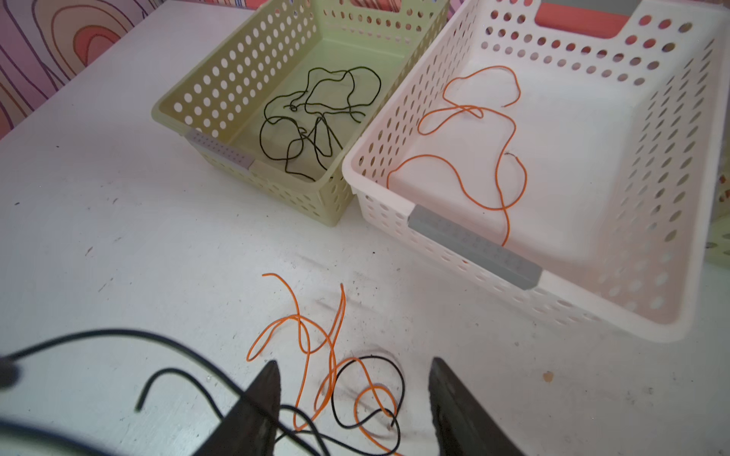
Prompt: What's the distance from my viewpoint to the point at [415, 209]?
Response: 17.0 centimeters

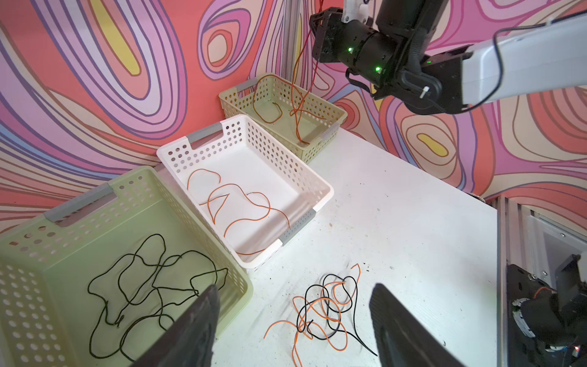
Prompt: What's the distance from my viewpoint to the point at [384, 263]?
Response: 40.0 centimeters

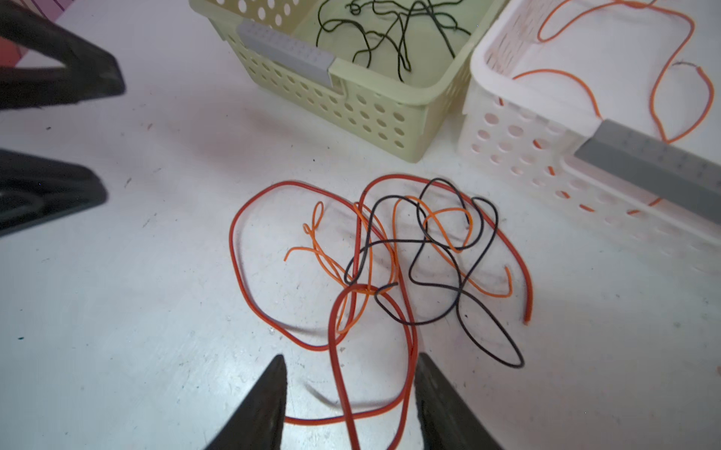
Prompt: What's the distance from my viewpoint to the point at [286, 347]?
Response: 18.7 centimeters

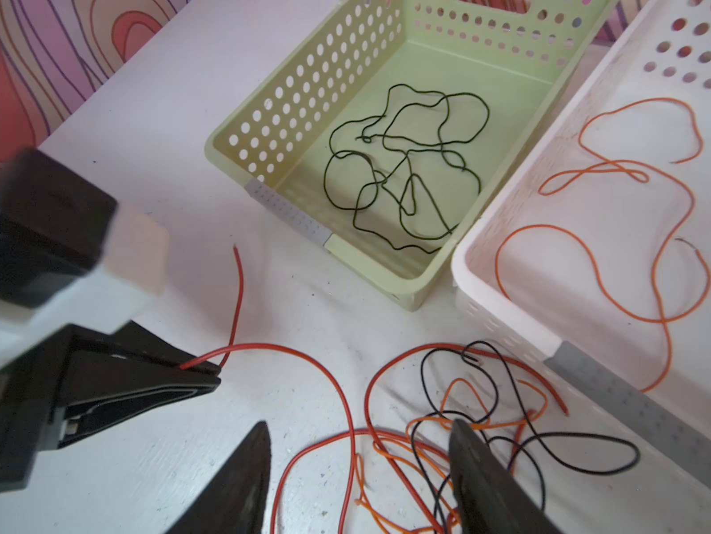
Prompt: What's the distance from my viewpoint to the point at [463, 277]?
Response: 16.1 centimeters

